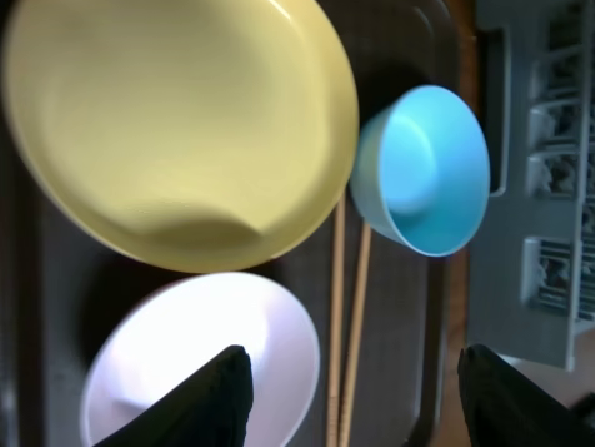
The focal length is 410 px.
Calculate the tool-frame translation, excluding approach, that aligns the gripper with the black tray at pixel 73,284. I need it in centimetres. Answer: Move 14.5 cm left and 4.9 cm down.
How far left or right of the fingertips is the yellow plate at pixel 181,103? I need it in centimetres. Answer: From here, 9.7 cm left.
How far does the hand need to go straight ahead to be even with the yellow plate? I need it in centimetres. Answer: 16.6 cm in the pointing direction.
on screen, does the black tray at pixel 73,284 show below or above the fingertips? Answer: The black tray at pixel 73,284 appears above the fingertips in the shot.
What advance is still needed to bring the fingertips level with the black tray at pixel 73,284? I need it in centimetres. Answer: That'd be 10.2 cm.
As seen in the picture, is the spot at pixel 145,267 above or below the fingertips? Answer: In the picture, the spot at pixel 145,267 is above the fingertips.
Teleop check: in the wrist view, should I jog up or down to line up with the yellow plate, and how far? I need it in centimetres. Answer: Looks like 3.2 cm up.
